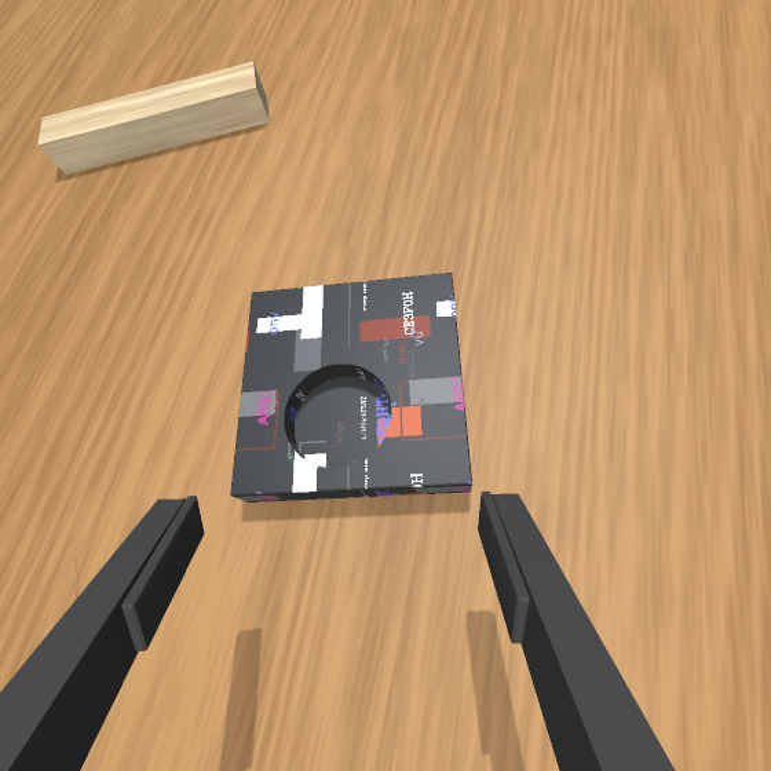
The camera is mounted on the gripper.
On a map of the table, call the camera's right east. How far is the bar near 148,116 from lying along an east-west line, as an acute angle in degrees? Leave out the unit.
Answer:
11
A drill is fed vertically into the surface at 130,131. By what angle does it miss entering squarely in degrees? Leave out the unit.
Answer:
90
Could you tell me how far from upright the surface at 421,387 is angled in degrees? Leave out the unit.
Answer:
90
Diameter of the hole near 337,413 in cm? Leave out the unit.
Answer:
4.3
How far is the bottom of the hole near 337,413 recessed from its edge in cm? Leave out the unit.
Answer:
1.3
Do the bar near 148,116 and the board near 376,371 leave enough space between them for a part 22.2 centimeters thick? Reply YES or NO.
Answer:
NO
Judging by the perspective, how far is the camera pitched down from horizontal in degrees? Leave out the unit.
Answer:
66
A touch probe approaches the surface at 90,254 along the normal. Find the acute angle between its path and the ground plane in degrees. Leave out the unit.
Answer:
90
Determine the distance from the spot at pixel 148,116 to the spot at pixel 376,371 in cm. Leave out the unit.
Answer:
21.2
